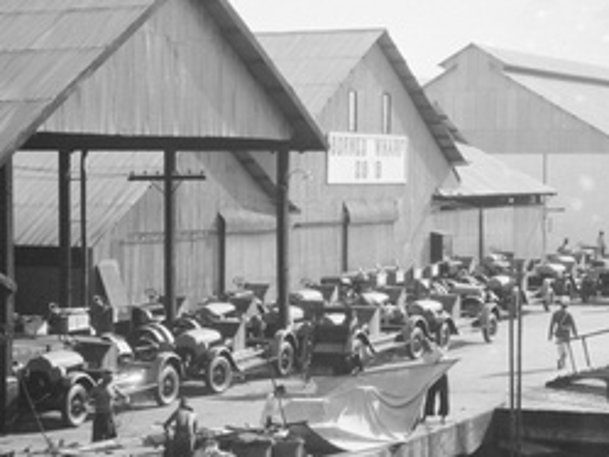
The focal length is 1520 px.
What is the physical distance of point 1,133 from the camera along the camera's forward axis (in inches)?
953

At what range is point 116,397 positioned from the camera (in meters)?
27.1

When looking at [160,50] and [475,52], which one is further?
[475,52]

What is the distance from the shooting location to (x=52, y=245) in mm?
38276

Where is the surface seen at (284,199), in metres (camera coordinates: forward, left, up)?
(35.00, 0.45, 0.68)

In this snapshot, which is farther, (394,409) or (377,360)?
(377,360)

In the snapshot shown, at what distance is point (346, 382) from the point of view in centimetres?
2631

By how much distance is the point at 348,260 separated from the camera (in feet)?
166

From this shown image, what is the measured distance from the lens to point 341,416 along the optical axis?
26.0 m

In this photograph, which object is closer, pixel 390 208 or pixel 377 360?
pixel 377 360

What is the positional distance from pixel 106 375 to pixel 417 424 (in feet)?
19.2

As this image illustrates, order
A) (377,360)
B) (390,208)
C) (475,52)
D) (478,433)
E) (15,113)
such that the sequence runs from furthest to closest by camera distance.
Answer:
(475,52), (390,208), (377,360), (478,433), (15,113)

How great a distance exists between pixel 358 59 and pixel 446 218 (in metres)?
9.68

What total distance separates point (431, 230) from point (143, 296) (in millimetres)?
18567

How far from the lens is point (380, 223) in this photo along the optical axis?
172ft

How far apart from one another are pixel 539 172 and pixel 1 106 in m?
48.5

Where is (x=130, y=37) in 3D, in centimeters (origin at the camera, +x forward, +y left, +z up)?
(2770, 317, 348)

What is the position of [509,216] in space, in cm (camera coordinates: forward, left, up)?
(6359, -853, 51)

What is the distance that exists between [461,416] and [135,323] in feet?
28.3

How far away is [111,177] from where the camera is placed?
40.6 meters

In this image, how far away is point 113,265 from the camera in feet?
126

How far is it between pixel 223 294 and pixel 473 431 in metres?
12.6

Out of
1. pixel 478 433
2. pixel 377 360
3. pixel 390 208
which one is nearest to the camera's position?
pixel 478 433
